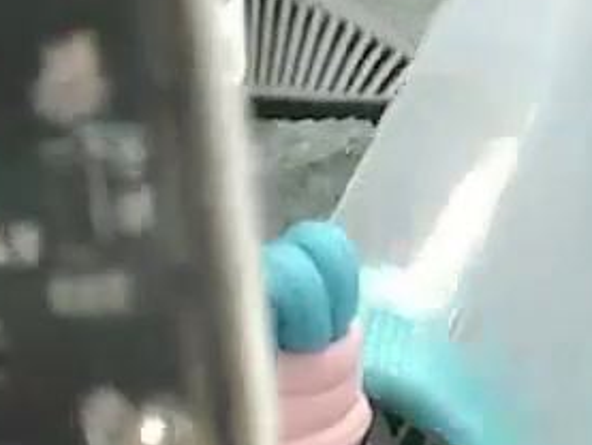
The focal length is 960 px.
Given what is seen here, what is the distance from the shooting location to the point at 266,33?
0.592 feet

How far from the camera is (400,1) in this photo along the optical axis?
0.983ft

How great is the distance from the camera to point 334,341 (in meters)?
0.121

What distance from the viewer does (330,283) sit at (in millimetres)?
117

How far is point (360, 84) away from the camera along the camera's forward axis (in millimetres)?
194
